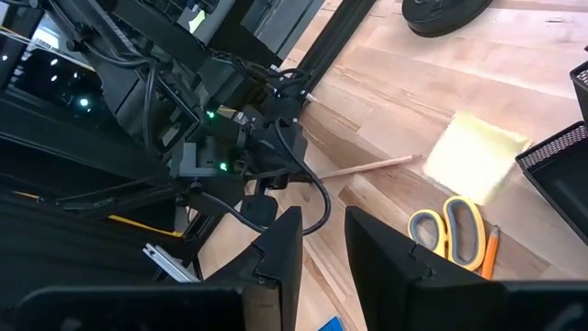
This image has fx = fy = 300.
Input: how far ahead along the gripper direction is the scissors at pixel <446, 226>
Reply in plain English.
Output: Roughly 16 cm.
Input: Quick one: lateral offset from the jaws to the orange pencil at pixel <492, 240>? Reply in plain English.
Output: 16 cm to the right, roughly.
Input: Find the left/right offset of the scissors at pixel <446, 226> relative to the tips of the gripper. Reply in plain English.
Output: From here, 14 cm to the right.
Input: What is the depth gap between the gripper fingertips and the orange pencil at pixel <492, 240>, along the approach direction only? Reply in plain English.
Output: About 13 cm along the axis.
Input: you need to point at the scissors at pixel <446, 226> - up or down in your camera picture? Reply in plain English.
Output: It has to go down to point at the scissors at pixel <446, 226>.
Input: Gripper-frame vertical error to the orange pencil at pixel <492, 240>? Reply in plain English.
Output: Target offset 10 cm down.
